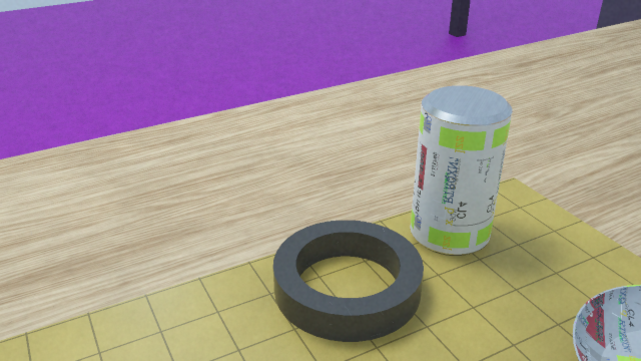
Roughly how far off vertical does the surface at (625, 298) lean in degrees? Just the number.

37

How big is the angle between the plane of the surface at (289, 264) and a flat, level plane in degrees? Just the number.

0

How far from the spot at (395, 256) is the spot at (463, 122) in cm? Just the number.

11.0

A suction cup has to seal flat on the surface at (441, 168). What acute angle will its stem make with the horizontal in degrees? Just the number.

0

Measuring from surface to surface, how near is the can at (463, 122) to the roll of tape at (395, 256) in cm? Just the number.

2.4

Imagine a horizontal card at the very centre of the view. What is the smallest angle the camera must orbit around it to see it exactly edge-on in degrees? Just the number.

31

